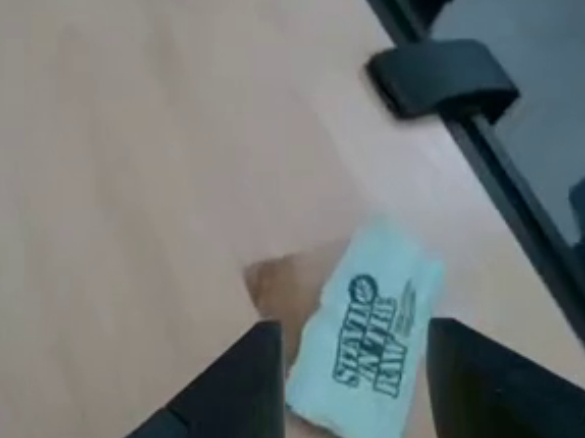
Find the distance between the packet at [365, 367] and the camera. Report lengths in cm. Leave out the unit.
16.3
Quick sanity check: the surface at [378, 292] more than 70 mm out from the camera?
yes
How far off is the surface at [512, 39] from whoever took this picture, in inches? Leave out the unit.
61.6
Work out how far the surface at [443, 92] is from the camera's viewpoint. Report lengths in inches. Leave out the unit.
8.8
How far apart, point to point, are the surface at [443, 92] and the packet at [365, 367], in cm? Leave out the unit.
10.6
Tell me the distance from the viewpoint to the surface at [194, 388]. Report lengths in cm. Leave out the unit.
8.0
